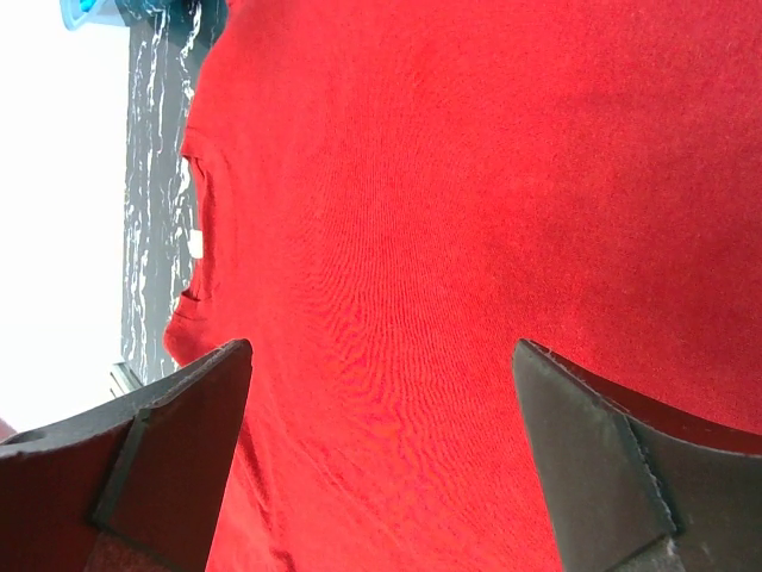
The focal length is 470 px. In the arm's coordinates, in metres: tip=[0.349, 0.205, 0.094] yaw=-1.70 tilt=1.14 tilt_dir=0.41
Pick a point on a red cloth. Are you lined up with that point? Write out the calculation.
Red cloth: at (441, 181)
Spot straight below the gripper: (516, 338)
Gap right in the picture ≈ -0.038 m
Gap up in the picture ≈ 0.075 m
Picture right, in the arm's axes = (cos(yaw), sin(yaw)) = (cos(-1.70), sin(-1.70)) = (-0.129, -0.992)
Picture up, in the arm's axes = (-sin(yaw), cos(yaw)) = (0.992, -0.129)
Move = gap right × picture right + gap up × picture up = -0.038 × (-0.129, -0.992) + 0.075 × (0.992, -0.129) = (0.079, 0.028) m
Goal = tip + move = (0.349, 0.205) + (0.079, 0.028) = (0.428, 0.233) m
Distance to move = √(0.079² + 0.028²) = 0.084 m
Lined up (within 0.02 m)? 0.084 ≥ 0.02, so no
